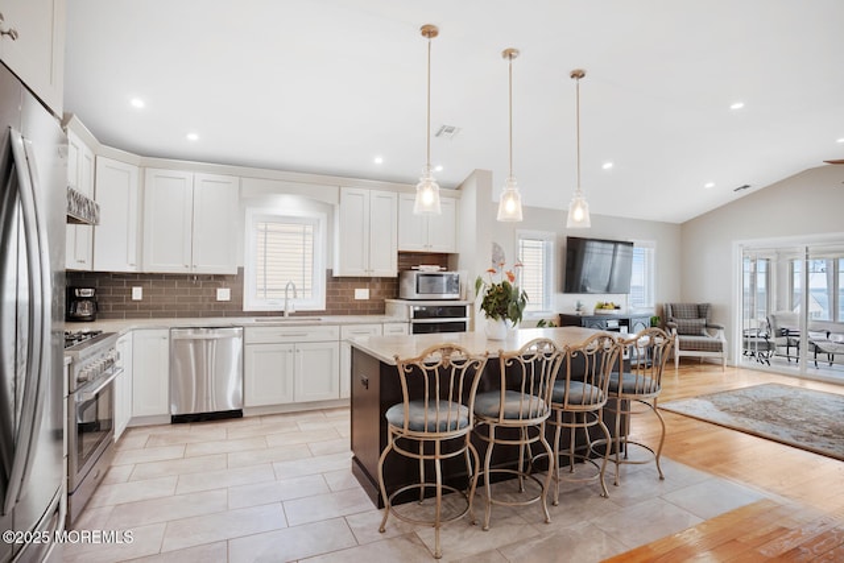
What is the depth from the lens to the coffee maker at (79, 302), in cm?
391.0
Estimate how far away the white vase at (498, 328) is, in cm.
310.2
